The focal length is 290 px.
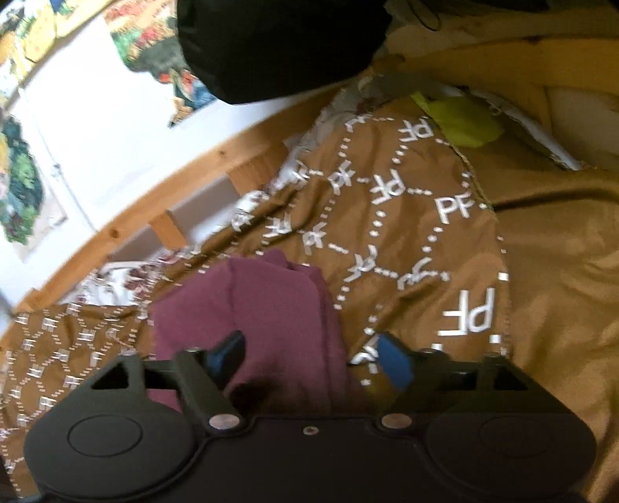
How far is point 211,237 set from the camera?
382 mm

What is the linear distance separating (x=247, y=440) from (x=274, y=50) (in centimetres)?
29.3

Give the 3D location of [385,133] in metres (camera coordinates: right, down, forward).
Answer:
(0.074, -0.117, 0.266)

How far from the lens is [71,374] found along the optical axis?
346mm

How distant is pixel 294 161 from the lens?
17.11 inches

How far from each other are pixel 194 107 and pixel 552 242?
591 millimetres

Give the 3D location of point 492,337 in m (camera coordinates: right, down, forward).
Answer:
(0.090, 0.041, 0.120)

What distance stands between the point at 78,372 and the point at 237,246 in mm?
371

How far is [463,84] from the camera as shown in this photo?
307 millimetres

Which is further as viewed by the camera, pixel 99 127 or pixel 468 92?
pixel 99 127

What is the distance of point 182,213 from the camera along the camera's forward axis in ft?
1.75

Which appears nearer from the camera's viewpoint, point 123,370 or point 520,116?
point 123,370

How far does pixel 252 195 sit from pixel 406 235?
34.5 centimetres

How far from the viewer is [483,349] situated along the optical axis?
120 mm

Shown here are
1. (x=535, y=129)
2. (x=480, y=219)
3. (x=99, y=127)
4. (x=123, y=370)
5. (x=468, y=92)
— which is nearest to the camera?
(x=123, y=370)

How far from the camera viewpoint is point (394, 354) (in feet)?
0.34

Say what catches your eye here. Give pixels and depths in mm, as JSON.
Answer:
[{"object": "yellow-green cloth", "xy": [460, 121], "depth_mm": 251}]

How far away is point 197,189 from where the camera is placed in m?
0.50
